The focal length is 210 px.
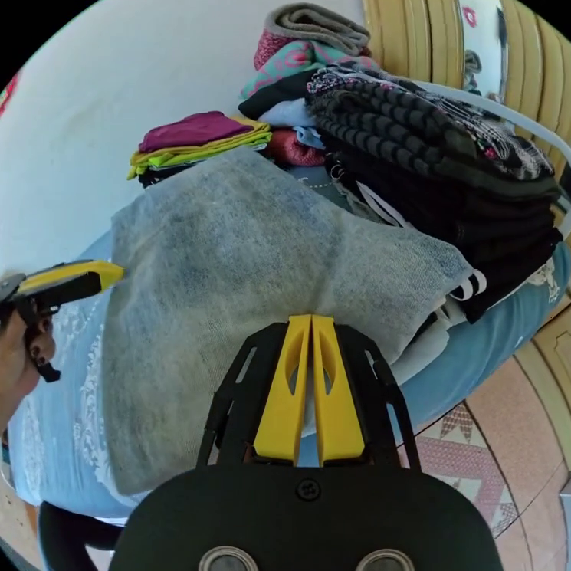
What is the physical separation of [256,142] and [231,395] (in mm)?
605

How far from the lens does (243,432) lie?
58 millimetres

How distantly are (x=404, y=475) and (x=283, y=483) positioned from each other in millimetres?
32

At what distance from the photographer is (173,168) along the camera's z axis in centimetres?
47.1

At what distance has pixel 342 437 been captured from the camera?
0.054 m

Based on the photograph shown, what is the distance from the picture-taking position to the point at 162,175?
18.42 inches

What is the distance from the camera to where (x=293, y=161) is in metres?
0.591

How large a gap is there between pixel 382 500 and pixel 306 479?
0.020 metres

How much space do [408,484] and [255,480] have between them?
3.9cm

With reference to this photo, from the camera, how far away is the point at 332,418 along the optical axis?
0.199 ft

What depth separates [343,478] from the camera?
0.037 meters

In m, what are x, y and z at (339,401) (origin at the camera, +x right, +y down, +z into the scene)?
(0.018, 0.040, 0.066)

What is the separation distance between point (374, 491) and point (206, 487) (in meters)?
0.043

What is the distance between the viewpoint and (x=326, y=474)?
39mm

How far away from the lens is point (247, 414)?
64mm

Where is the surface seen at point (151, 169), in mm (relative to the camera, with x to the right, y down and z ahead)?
(-343, -305, 460)

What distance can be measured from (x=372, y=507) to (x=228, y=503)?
1.38 inches

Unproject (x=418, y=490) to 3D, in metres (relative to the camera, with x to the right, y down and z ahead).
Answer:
(0.032, 0.050, 0.030)
